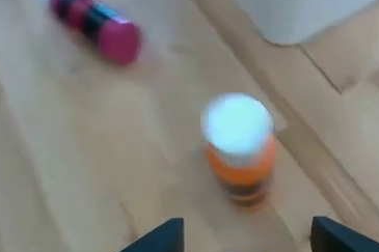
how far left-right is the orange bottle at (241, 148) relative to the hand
0.3 centimeters left
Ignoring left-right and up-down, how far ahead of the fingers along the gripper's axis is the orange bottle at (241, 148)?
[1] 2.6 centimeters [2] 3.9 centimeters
2
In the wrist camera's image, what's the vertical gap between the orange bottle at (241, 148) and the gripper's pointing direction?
1.7 centimeters up
